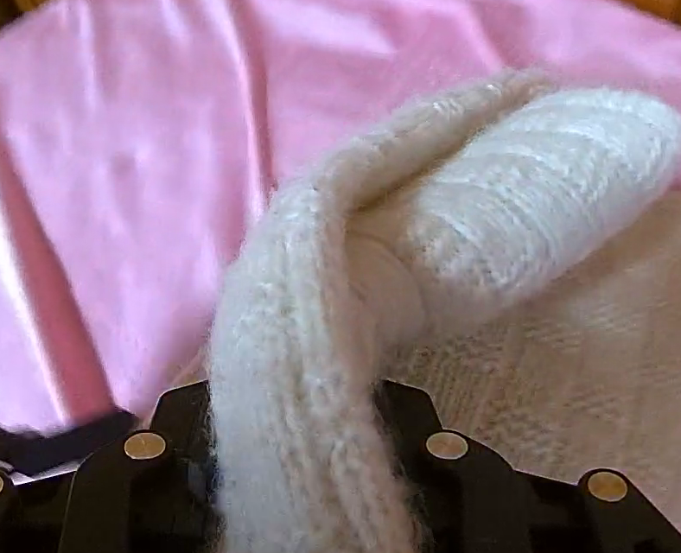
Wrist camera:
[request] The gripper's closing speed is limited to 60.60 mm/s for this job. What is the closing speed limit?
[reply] The closing speed limit is 60.60 mm/s.
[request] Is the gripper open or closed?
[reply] Partly open, around knitted fabric
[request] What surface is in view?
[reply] The surface is covered with smooth, shiny cloth and some ribbed knit fabric.
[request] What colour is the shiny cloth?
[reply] The shiny cloth is pink.
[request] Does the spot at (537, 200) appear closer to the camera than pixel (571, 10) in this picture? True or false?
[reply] True
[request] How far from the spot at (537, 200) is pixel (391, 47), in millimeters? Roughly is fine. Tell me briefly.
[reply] Straight-line distance, pixel (391, 47) to the spot at (537, 200): 287 mm.
